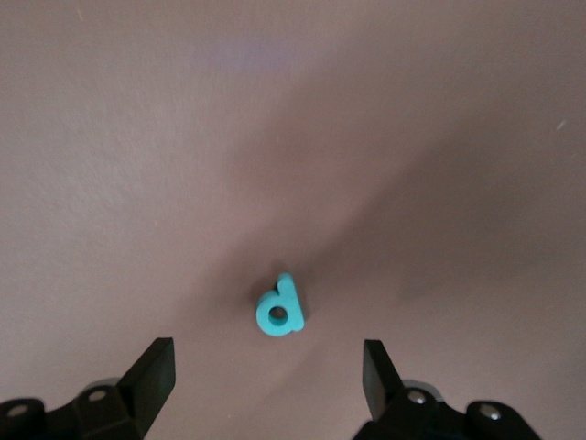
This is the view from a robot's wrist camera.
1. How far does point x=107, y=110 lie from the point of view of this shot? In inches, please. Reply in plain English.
Depth: 6.6 in.
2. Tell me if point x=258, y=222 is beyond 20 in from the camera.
no
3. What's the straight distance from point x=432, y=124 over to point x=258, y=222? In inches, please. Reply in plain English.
roughly 4.0 in
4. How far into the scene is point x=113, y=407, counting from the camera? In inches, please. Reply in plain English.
The depth is 4.0 in.
